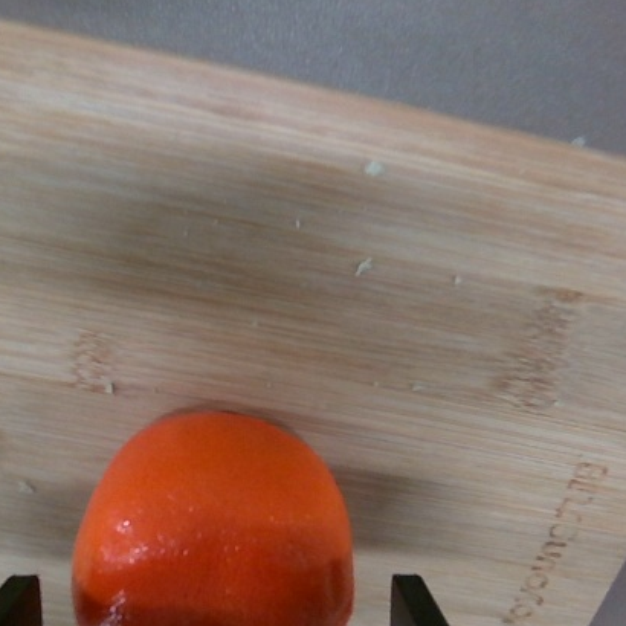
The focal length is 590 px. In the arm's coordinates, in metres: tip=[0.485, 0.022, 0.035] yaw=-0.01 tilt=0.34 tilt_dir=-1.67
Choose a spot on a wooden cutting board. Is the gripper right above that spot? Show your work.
Wooden cutting board: pixel (489, 318)
Going straight down, the gripper lands at: (218, 587)
Gap right in the image ≈ 0.074 m
Gap up in the image ≈ 0.068 m
Image right, in the arm's axes = (cos(yaw), sin(yaw)) = (cos(-0.01), sin(-0.01)) = (1.000, -0.010)
Image up, in the arm's axes = (-sin(yaw), cos(yaw)) = (0.010, 1.000)
Move = gap right · image right + gap up · image up = 0.074 · (1.000, -0.010) + 0.068 · (0.010, 1.000) = (0.075, 0.067) m
New position = tip + move = (0.485, 0.022) + (0.075, 0.067) = (0.560, 0.089) m
Length of the move = √(0.075² + 0.067²) = 0.101 m
Lined up (within 0.02 m)? 0.101 ≥ 0.02, so no
